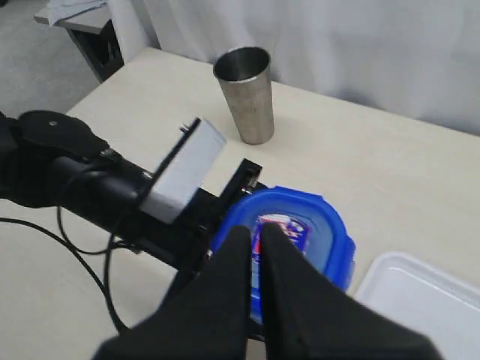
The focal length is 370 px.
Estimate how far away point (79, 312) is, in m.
0.518
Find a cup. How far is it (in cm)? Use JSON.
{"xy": [242, 69], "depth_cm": 62.4}
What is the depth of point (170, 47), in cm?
90.0
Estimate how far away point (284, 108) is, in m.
0.706
